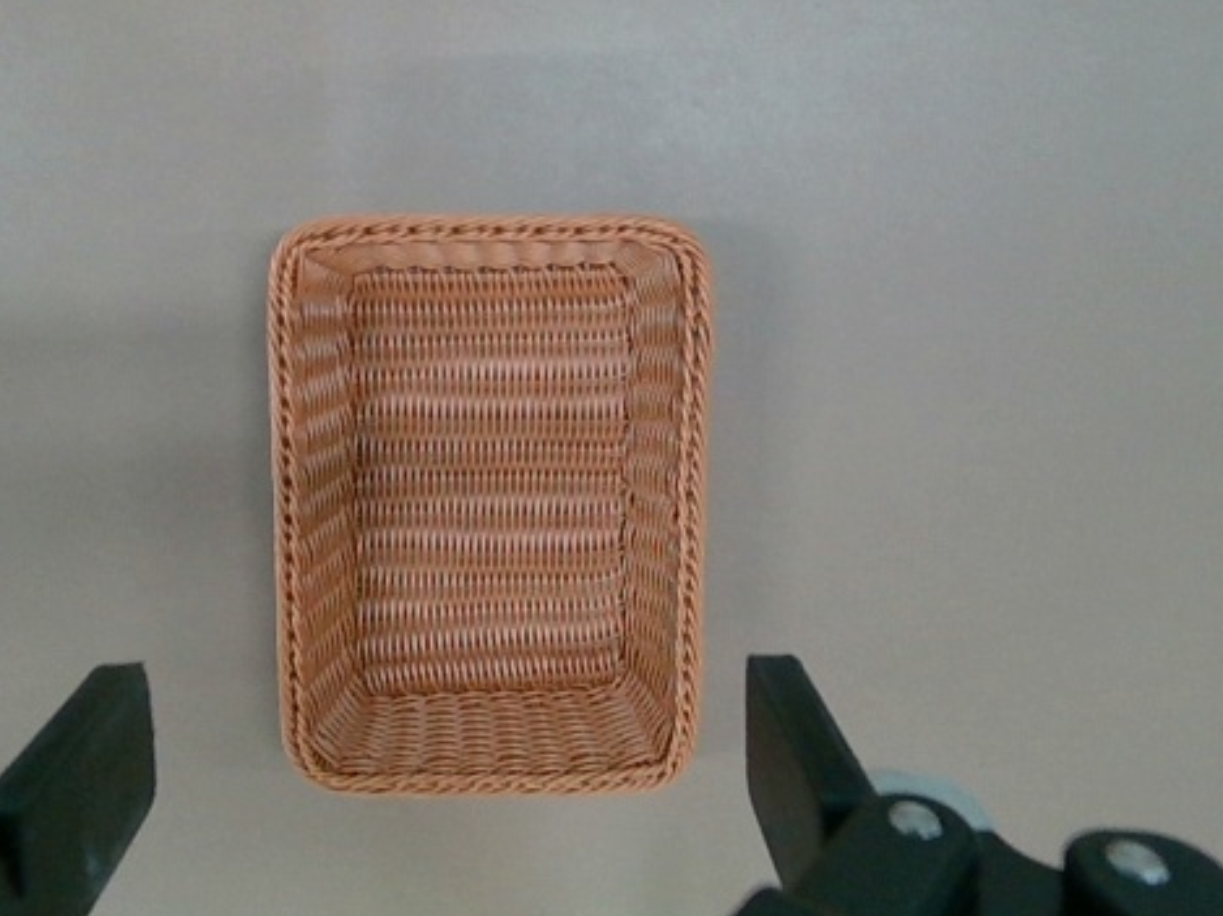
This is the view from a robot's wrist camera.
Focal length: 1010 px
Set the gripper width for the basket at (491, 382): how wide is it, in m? 0.241 m or so.
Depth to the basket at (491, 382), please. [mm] Its depth is about 615 mm.
